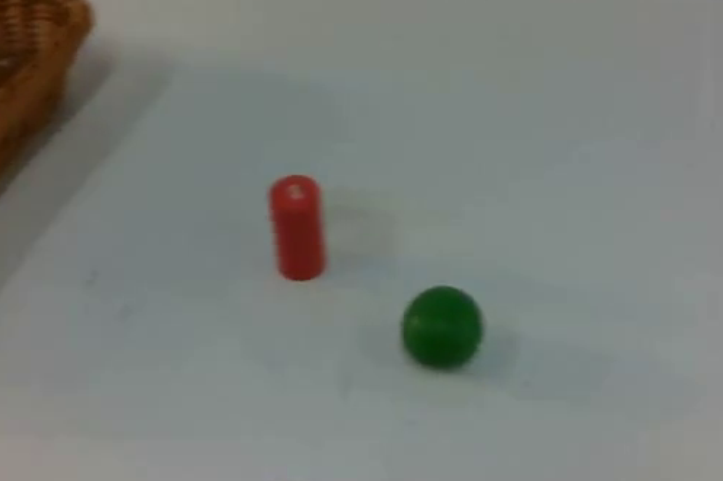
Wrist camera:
<question>In the real world, how wide is the ball at column 443, row 325, in mm? Digits only.</question>
<answer>43</answer>
<question>Checking: how far is the cylinder at column 298, row 228 from my camera right now, in mm? Digits only.</question>
<answer>490</answer>
